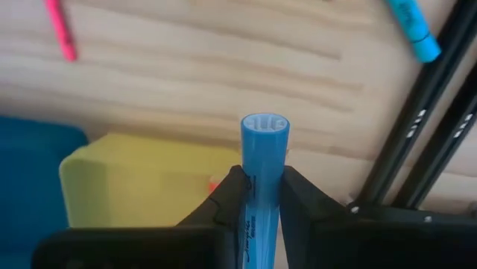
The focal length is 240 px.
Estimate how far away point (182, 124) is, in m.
0.28
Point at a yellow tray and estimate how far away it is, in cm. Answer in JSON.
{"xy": [136, 178], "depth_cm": 31.2}
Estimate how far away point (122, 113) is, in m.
0.27
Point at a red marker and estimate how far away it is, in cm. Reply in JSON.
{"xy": [65, 45], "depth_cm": 23.5}
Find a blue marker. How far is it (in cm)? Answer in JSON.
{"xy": [419, 41], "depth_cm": 23.2}
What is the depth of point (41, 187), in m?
0.31
